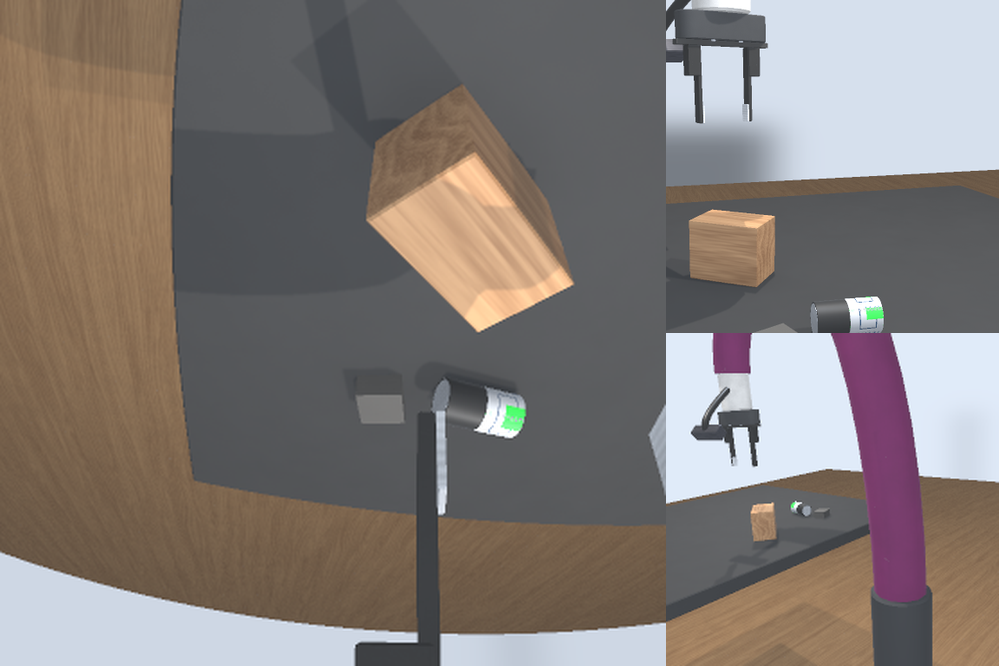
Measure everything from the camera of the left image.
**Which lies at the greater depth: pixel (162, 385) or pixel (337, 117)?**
pixel (162, 385)

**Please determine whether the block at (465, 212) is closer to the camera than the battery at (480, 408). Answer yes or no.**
yes

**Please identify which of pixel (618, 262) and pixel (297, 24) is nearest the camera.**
pixel (297, 24)

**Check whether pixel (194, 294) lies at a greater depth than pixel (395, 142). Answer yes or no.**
yes

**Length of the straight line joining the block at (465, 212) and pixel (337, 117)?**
9.2 cm

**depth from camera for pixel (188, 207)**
31.0 cm

